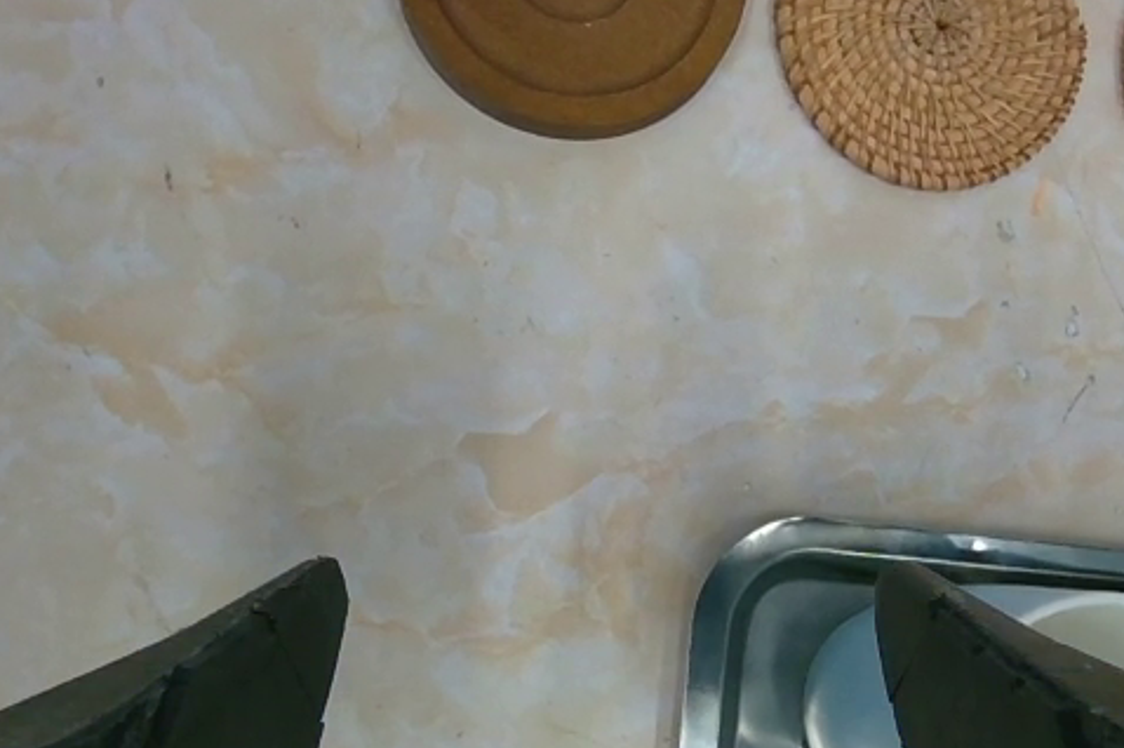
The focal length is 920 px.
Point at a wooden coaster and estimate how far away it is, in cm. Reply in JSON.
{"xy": [579, 19], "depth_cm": 28.1}
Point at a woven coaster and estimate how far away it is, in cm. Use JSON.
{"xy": [930, 31], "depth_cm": 29.8}
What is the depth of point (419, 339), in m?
0.276
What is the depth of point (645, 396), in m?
0.284
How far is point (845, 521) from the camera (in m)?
0.290
